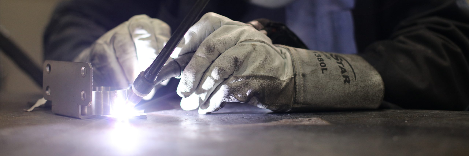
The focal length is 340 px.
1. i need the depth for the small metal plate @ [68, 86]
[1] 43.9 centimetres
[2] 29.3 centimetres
1
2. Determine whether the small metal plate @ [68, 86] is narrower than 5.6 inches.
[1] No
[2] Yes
2
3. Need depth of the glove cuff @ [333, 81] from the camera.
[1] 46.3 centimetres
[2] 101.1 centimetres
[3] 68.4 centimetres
1
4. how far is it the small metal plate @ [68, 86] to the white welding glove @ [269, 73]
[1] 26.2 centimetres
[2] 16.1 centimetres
1
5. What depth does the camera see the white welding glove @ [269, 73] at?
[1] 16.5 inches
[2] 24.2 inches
1
